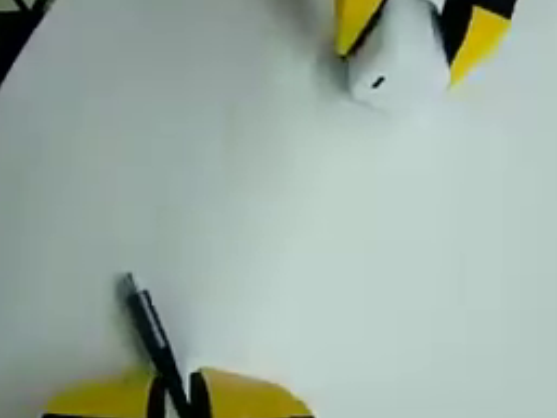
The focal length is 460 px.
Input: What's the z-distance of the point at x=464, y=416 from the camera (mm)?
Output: 167 millimeters.
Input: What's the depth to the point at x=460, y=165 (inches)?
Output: Maybe 8.2 inches.
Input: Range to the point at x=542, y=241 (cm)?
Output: Around 22.0 centimeters.
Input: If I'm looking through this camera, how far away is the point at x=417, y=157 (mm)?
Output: About 197 millimeters.
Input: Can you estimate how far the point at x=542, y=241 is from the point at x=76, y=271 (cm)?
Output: roughly 22.5 centimeters
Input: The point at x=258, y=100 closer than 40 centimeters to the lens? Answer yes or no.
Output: Yes
